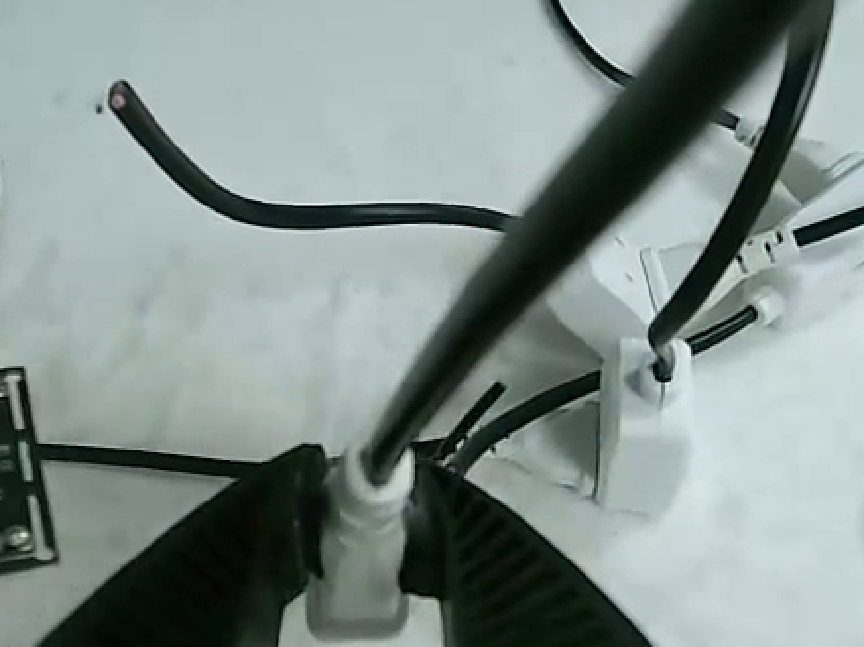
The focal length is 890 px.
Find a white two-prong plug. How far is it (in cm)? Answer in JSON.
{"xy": [353, 573], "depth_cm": 12.3}
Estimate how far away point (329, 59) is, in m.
0.344
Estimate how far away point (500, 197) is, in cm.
30.1
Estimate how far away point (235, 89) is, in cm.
34.2
